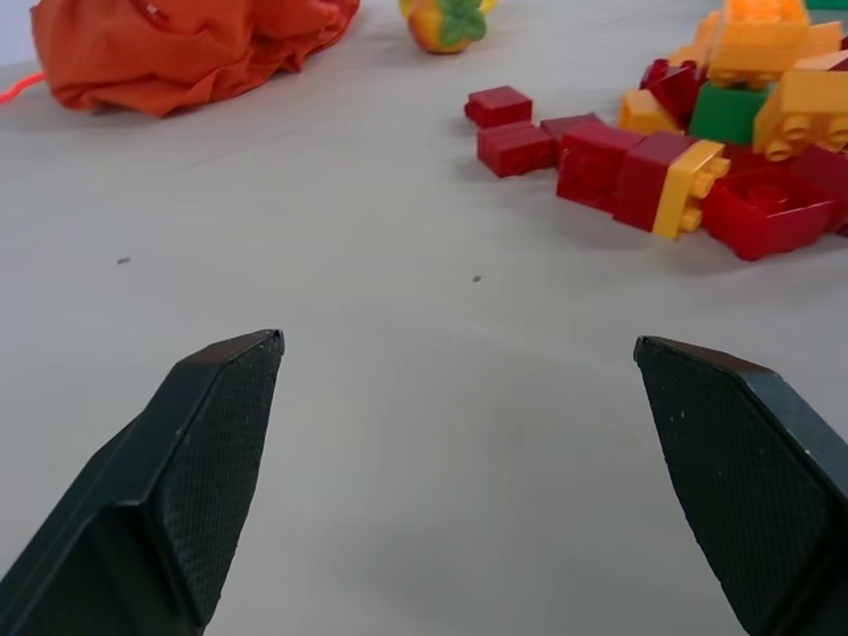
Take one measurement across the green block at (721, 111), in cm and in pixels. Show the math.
Actual size ≈ 2.6 cm
Endpoints: (696, 106), (753, 118)
Size in the image = √((753 − 696)² + (118 − 106)²) = 58 px
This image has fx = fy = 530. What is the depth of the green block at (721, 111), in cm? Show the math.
Depth = focal length × actual size ÷ size in the image = 530 × 2.6 ÷ 58 = 23.8 cm
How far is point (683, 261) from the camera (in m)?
0.209
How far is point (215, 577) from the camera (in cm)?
7.0
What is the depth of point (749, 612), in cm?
6.7
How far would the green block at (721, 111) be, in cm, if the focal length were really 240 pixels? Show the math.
Depth = focal length × actual size ÷ size in the image = 240 × 2.6 ÷ 58 = 10.8 cm
